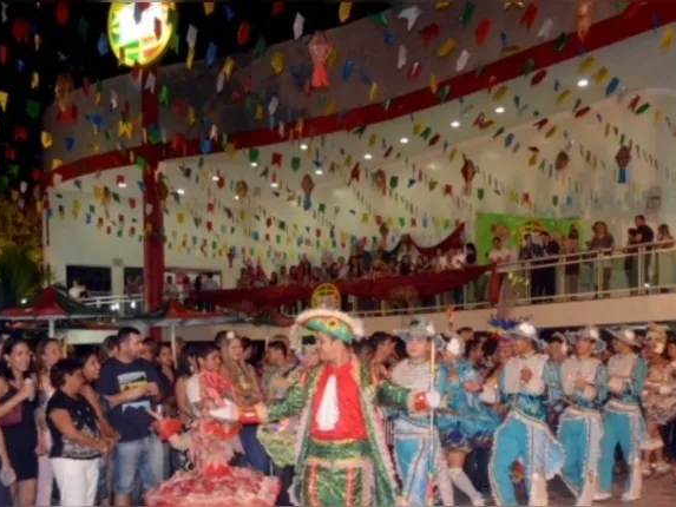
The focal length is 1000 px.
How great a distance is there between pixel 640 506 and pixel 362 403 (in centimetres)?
468

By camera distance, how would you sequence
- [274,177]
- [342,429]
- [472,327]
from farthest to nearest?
[274,177]
[472,327]
[342,429]

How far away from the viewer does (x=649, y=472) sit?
12176 millimetres

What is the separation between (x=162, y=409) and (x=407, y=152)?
582 inches

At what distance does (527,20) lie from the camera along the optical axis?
15.4 meters

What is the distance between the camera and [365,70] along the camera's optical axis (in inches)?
765

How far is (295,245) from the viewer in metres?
27.4

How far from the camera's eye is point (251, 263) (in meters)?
27.7

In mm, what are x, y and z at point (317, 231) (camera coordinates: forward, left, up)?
(27029, 541, 588)

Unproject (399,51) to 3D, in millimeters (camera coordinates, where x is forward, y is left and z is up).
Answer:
(18535, -1128, 3725)

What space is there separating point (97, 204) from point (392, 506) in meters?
22.8

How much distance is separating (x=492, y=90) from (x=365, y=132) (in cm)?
427

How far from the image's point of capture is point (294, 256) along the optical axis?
1077 inches

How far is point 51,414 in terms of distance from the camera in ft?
23.7

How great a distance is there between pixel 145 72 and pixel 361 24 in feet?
16.7

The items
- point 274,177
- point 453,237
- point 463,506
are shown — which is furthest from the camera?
point 274,177

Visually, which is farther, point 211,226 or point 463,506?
point 211,226

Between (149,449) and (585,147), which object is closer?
(149,449)

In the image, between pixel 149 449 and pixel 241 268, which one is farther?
pixel 241 268

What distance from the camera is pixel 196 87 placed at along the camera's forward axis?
21.8 meters

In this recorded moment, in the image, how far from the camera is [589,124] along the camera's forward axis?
757 inches

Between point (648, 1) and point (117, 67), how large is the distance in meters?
18.3

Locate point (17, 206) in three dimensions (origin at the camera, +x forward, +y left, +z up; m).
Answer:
(32.99, 10.65, 1.55)
